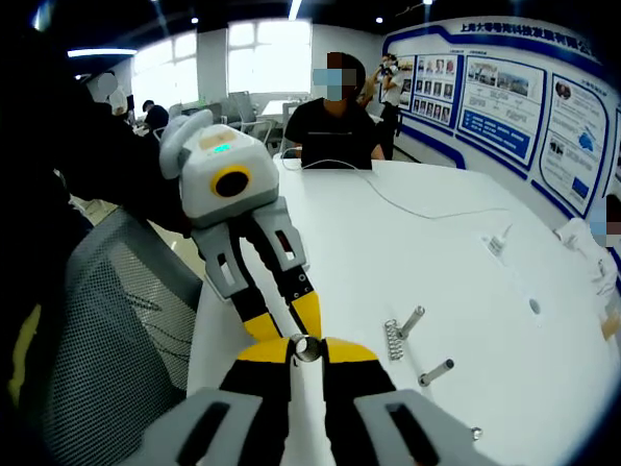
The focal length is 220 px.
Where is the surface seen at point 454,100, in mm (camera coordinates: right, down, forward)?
(1872, -1722, 1994)

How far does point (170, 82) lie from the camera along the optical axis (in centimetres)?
301.4

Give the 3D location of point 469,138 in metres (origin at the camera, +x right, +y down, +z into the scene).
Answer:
(1.927, -1.156, 1.958)

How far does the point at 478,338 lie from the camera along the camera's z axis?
0.221m

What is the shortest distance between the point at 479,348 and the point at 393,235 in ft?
0.871

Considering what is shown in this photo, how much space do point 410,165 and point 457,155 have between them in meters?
2.248

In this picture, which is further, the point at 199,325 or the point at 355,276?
the point at 355,276

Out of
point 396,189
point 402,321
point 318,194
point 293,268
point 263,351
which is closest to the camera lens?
point 263,351

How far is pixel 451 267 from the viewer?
33.7 centimetres

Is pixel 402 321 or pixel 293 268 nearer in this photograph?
pixel 293 268

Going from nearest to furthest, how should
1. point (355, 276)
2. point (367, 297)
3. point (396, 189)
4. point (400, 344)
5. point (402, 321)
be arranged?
point (400, 344) → point (402, 321) → point (367, 297) → point (355, 276) → point (396, 189)

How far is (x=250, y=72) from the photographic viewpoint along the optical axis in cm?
340.1

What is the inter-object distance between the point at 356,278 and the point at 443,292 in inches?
5.77

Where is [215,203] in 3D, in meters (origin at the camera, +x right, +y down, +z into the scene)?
(-0.068, -0.021, 0.145)

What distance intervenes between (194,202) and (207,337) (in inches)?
7.19

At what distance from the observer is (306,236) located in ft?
1.292

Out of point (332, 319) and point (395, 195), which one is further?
point (395, 195)

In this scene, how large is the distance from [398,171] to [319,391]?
691 mm

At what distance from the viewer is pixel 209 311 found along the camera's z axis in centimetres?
25.8

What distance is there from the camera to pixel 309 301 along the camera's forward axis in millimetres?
157

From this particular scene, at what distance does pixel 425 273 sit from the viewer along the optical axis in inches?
12.85

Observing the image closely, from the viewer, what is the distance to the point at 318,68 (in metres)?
3.563

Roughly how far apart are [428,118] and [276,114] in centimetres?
235.9
